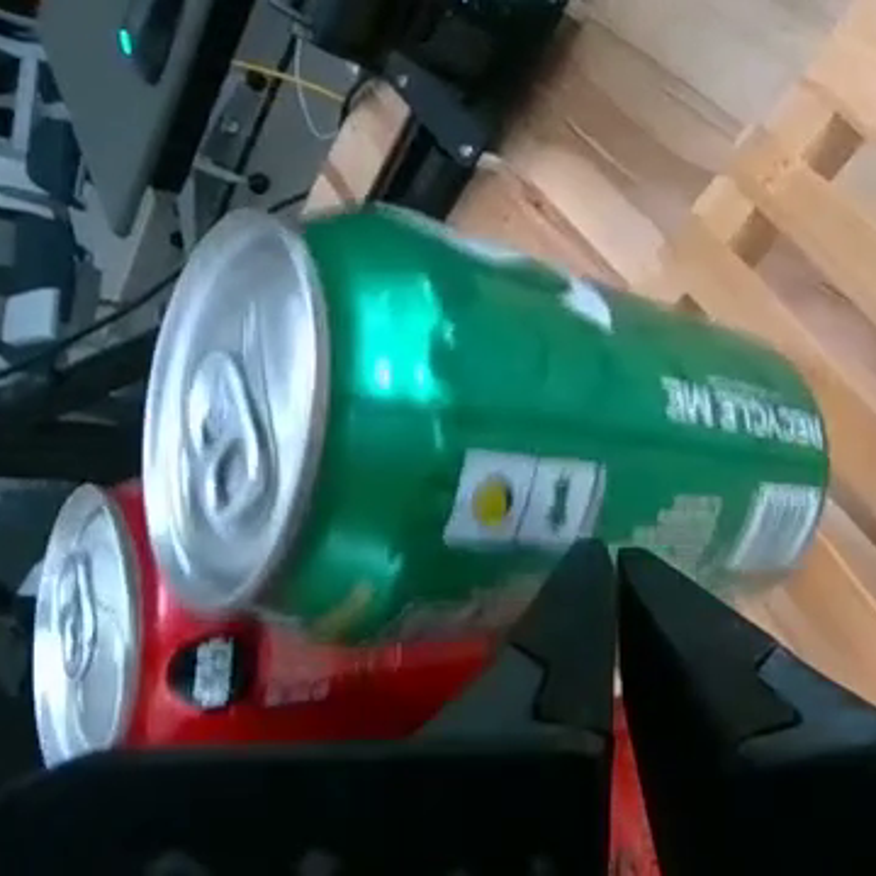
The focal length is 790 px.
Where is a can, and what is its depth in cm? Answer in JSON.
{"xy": [159, 677], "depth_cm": 12.7}
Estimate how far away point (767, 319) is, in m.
0.193
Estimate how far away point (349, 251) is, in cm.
10.0
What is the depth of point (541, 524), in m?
0.110
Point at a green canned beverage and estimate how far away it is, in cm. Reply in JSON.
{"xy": [434, 412], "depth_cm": 9.7}
